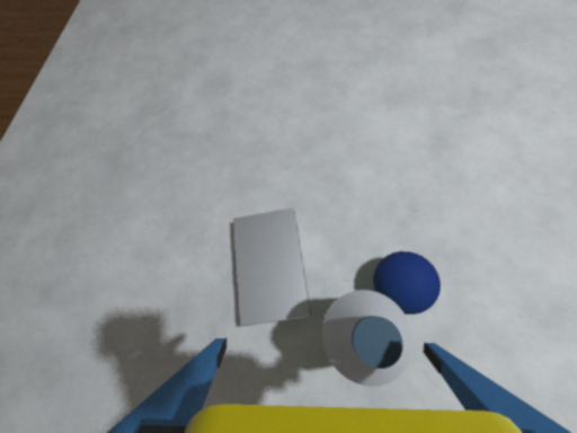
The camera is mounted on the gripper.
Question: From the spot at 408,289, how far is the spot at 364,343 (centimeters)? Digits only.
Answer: 11

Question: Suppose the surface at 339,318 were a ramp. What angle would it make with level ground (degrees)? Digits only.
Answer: 55

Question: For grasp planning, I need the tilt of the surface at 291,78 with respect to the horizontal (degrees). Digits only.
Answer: 0

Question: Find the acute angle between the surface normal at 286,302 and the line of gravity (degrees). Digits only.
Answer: 0

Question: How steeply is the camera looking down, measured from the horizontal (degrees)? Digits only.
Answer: 69

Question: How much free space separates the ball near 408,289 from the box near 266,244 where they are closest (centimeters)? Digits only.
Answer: 7

